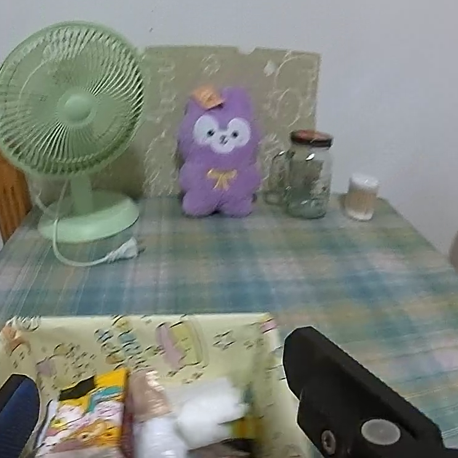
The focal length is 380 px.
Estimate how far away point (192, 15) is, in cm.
54.2
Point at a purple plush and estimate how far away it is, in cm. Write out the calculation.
Position in the image: (218, 140)
Edge pixels: (180, 152), (257, 151)
Size in pixels = √((257 − 180)² + (152 − 151)²) = 77 px
Physical size ≈ 12.9 cm
Depth = focal length × physical size ÷ size in pixels = 380 × 12.9 ÷ 77 = 63.7 cm
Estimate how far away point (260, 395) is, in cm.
24.7
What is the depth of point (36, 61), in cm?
38.8
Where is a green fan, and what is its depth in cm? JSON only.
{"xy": [64, 104], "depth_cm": 41.9}
